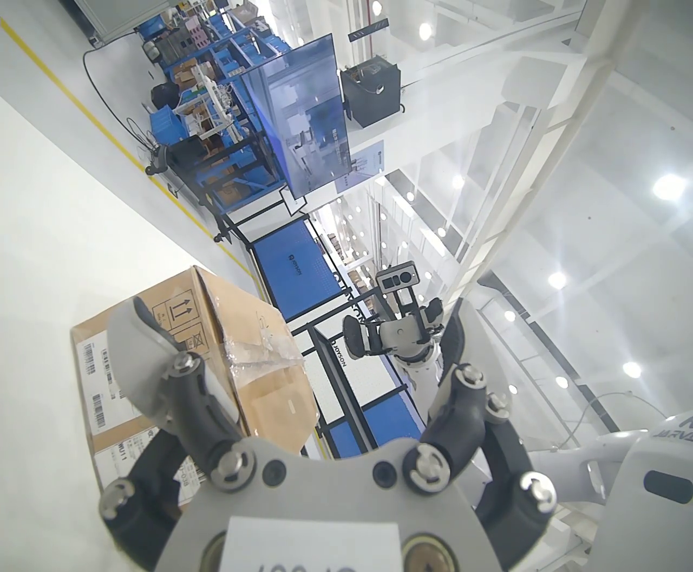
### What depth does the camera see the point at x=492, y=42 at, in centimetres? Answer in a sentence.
From where the picture was taken, the point at x=492, y=42 is about 301 cm away.

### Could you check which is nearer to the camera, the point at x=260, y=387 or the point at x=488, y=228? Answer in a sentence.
In this photo, of the point at x=260, y=387 and the point at x=488, y=228, the one closer to the camera is the point at x=260, y=387.

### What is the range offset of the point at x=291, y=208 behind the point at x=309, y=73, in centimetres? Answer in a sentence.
Relative to the point at x=309, y=73, the point at x=291, y=208 is further back by 131 cm.

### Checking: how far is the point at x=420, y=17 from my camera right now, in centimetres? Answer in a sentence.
The point at x=420, y=17 has a depth from the camera of 366 cm.

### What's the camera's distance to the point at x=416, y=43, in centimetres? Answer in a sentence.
Relative to the camera, the point at x=416, y=43 sits at a depth of 396 cm.

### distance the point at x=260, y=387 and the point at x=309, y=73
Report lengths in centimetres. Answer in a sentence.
The straight-line distance between the point at x=260, y=387 and the point at x=309, y=73 is 261 cm.

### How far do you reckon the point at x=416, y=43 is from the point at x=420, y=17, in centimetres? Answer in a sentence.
The point at x=416, y=43 and the point at x=420, y=17 are 35 cm apart.

